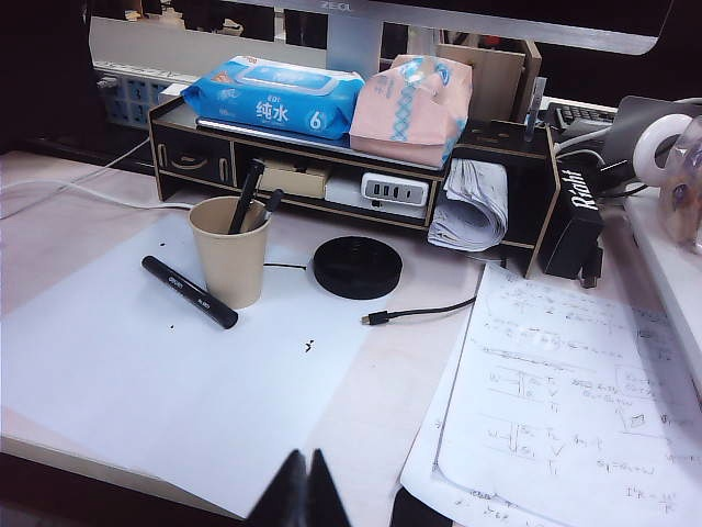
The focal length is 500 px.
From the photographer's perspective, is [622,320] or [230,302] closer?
[230,302]

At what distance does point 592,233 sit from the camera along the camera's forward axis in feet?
1.826

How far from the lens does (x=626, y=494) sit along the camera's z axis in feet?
1.199

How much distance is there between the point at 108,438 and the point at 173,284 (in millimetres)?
172

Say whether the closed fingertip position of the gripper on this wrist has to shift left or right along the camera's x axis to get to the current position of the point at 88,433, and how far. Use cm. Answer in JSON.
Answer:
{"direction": "left", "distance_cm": 19.0}

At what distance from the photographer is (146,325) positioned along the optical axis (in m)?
0.468

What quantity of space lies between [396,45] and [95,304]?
1.639ft

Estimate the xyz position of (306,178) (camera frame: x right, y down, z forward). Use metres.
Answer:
(-0.061, -0.100, 0.600)

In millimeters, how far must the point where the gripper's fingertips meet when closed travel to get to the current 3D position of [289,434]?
306

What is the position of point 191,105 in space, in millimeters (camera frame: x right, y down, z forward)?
(-197, -185, 593)

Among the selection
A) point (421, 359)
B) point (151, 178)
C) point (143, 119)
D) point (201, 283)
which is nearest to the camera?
point (421, 359)

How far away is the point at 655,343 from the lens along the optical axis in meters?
0.512

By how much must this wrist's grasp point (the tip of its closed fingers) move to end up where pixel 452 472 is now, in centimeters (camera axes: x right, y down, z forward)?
(7.8, 11.7, 27.0)

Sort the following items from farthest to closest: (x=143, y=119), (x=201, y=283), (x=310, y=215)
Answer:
(x=143, y=119) > (x=310, y=215) > (x=201, y=283)

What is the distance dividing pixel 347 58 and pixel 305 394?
0.451 meters

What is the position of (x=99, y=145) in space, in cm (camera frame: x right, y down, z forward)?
(-39.7, -17.9, 77.2)

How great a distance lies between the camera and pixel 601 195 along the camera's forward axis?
731 millimetres

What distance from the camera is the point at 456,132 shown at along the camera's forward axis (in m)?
0.558

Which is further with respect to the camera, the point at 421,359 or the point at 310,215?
the point at 310,215

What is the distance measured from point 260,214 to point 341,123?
15.6 cm

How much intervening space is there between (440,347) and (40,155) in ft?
2.138

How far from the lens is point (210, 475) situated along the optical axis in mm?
350

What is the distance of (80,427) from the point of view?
37.3 centimetres

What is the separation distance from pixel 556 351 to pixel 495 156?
25.8cm

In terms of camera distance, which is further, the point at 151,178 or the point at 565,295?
the point at 151,178

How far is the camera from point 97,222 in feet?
1.980

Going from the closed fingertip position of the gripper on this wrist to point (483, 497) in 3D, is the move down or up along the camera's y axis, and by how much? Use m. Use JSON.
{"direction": "down", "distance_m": 0.129}
